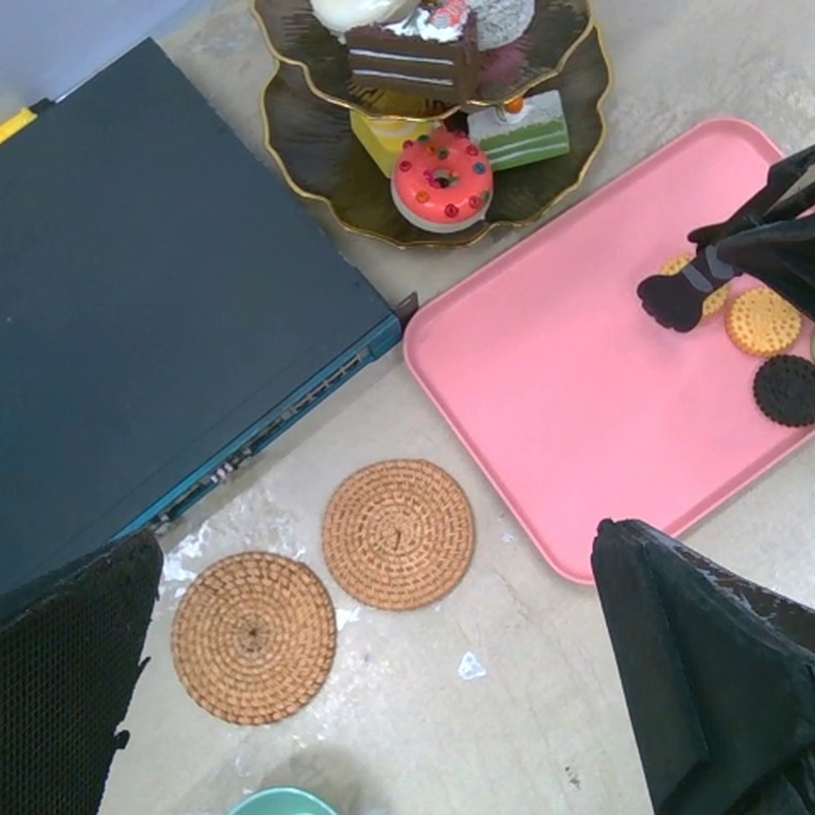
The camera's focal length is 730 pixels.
Query: Relative to where the hand is now, is the pink tray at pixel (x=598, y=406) left or right?
Result: Right.
Query: Looking at this frame, how far are the fingertips from the red donut? [inches]
Result: 15.0 inches.
Query: Along the gripper's pointing direction, how far is the fingertip plane from the pink tray? [inches]
Result: 10.0 inches.
